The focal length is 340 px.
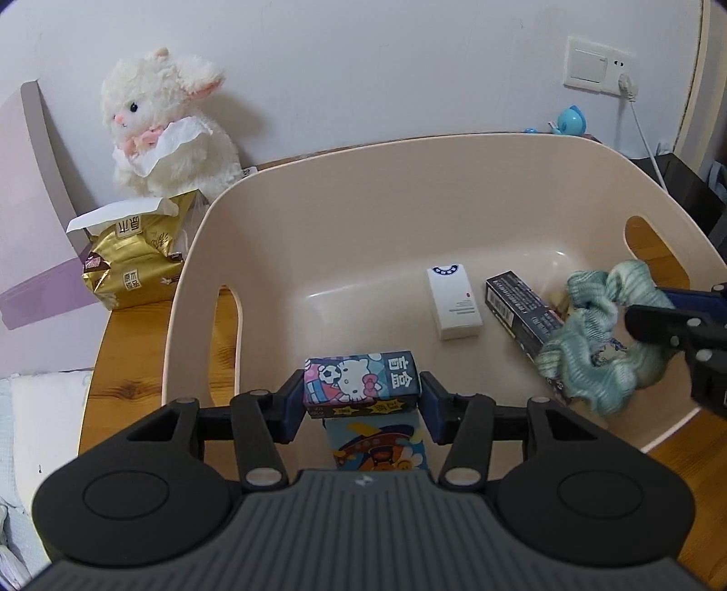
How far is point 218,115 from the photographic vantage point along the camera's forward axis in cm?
38.3

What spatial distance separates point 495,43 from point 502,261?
0.331m

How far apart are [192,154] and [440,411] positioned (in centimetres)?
34.1

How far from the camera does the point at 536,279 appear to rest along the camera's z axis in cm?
26.5

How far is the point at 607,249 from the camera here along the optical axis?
22.8cm

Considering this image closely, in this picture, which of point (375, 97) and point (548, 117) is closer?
point (375, 97)

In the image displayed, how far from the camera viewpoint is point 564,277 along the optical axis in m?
0.263

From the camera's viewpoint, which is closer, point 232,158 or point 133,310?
point 133,310

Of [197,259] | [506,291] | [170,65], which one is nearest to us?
[197,259]

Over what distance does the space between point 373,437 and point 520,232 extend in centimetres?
21.4

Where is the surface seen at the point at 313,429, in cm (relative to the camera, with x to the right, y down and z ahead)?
(-3.3, 8.7, 21.0)

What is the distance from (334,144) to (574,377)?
1.410 feet

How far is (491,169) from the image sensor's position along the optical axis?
0.727 feet

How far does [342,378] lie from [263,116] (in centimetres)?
40.1

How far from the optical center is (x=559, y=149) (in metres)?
0.210

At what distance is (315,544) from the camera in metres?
0.043

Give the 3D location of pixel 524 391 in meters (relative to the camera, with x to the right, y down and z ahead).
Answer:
(0.111, 0.066, 0.210)

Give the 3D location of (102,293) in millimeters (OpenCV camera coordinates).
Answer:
(-273, -4, 276)

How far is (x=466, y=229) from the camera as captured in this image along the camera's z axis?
260 mm

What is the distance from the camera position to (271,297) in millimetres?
250

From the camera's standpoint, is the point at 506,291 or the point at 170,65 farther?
the point at 170,65

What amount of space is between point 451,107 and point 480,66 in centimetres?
7.9

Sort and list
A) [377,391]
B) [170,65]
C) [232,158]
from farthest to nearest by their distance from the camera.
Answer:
1. [232,158]
2. [170,65]
3. [377,391]
